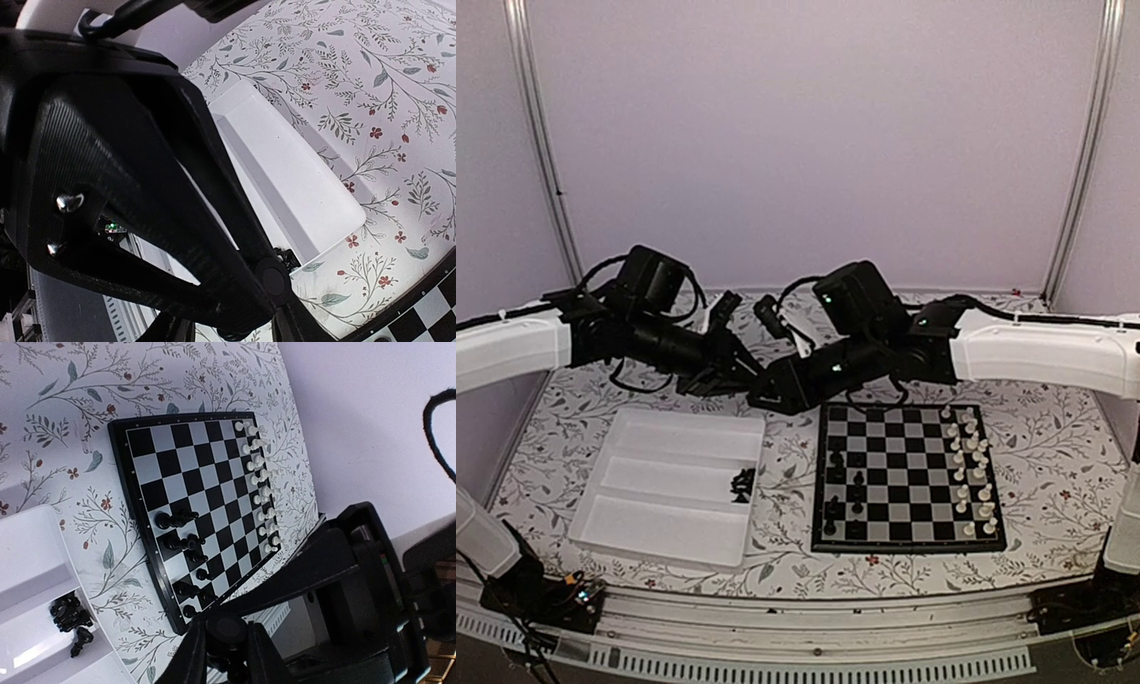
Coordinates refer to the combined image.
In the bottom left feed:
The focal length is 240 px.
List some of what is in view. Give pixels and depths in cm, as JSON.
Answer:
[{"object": "board", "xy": [192, 463], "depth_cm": 31.7}, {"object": "white shallow tray", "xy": [28, 577], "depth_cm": 17.2}]

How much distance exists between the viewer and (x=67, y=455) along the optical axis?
0.684ft

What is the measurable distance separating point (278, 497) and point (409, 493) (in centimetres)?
41.8

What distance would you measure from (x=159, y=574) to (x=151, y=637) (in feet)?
0.299

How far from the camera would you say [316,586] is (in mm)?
94

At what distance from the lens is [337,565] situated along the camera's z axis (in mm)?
95

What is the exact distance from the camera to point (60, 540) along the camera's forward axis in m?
0.183

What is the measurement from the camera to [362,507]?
0.109 meters

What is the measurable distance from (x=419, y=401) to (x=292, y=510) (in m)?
0.459

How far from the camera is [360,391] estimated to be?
542 mm

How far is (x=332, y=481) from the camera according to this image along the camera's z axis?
0.699 meters

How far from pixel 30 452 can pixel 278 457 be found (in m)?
0.471

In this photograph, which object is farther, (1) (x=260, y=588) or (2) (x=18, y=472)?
(2) (x=18, y=472)

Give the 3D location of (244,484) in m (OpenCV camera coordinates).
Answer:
(0.031, -0.042, 0.401)

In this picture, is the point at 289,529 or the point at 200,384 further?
the point at 289,529

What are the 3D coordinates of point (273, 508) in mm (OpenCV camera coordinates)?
(92, -2, 471)

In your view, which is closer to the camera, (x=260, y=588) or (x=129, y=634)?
(x=260, y=588)

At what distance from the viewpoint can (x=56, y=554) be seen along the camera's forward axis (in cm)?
19.6
